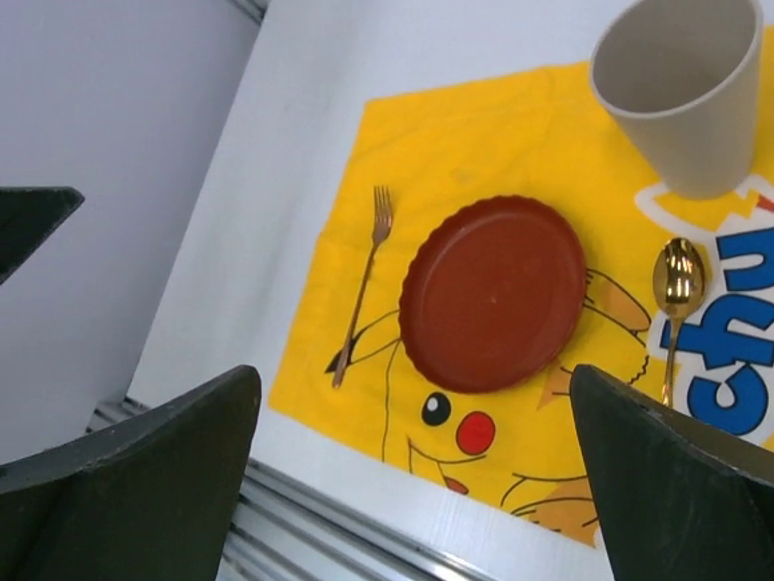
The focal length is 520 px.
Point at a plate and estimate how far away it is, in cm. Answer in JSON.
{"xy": [494, 283], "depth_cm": 44.9}
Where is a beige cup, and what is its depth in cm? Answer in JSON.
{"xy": [674, 66], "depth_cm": 33.2}
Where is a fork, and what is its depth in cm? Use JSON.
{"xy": [380, 233], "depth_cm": 55.2}
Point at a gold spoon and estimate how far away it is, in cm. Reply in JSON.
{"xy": [677, 273], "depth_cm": 34.8}
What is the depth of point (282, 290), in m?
0.624
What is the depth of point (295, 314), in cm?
59.7
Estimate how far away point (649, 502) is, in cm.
10.0
